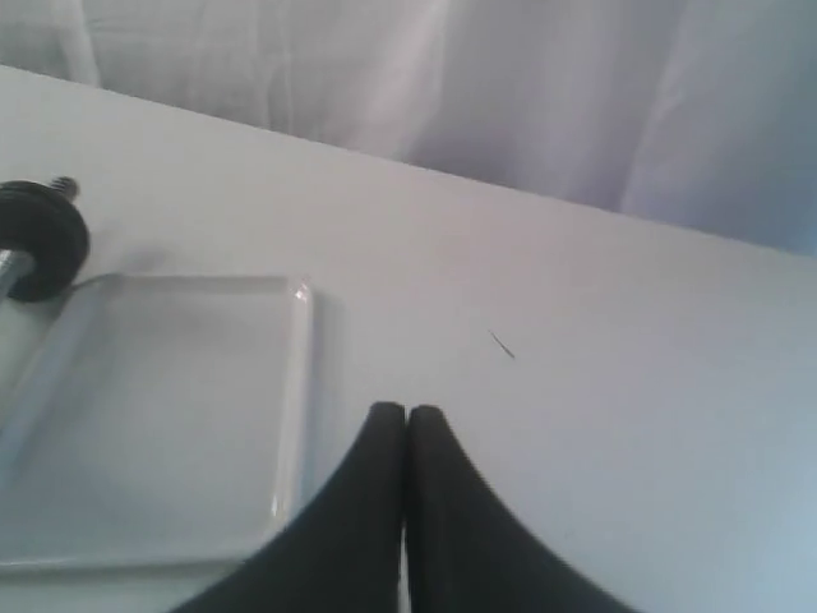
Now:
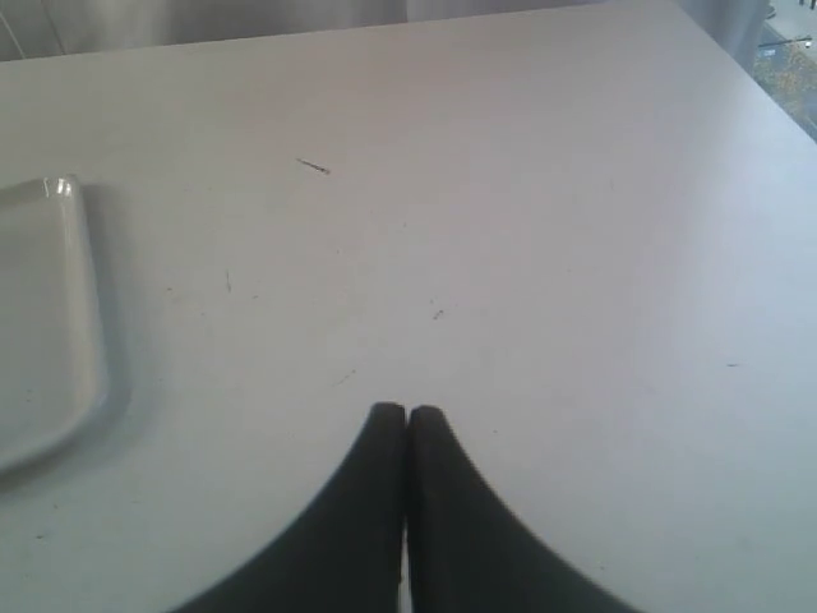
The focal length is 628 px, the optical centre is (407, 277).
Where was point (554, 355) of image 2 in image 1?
out of view
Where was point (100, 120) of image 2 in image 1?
[340, 226]
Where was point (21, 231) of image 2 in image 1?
[261, 320]
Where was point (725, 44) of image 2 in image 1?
out of view
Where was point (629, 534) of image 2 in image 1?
out of view
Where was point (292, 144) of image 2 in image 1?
[491, 319]
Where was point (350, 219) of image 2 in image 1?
[524, 423]
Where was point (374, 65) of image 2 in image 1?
[582, 258]
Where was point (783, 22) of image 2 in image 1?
out of view
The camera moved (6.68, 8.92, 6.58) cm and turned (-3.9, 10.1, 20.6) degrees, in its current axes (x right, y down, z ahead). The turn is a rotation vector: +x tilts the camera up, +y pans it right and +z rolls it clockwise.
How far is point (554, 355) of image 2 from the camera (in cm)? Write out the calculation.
Match in image 1: out of view, so can't triangulate
Depth by eye ≈ 30.0 cm
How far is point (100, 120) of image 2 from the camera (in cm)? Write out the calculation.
Match in image 1: (340, 226)
Lens distortion: small
Corrected for the turn = (340, 226) rotated by (3.9, -10.1, -20.6) degrees = (204, 229)
Parallax in y = 229 - 120 = 109 px
Pixels from centre = 229 - 277 = -48 px
Depth = (focal length × move down - pixels from centre × move ahead) / parallax = (628 × 8.92 - (-48) × 6.58) / 109 = (5601.76 - (-315.84)) / 109 = 5917.6 / 109 = 54.3 cm
